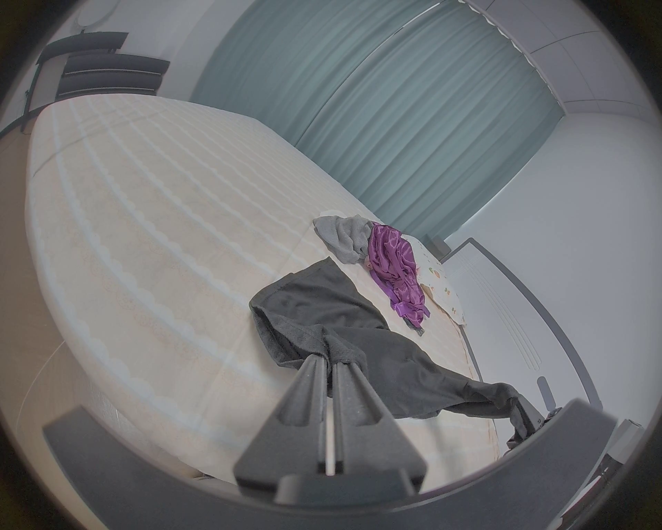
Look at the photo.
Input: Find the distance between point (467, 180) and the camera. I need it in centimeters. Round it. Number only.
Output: 130
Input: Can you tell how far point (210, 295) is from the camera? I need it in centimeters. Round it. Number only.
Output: 20
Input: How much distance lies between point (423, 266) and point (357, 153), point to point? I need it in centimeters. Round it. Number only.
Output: 115
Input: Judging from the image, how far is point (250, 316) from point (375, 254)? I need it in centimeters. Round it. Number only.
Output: 37
